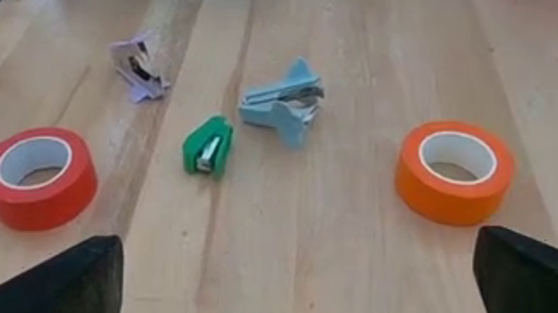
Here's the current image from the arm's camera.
(1) With y measured upward from the image's bottom edge, is the y of the light blue staple remover less than the y of the orange tape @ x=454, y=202?
Options: yes | no
Solution: no
(2) If a cursor that belongs on the light blue staple remover sat on the orange tape instead, which way would it be off, right or left?
Options: left | right
Solution: right
(3) Was the camera aimed too far right to have the orange tape centred?
Options: no | yes
Solution: no
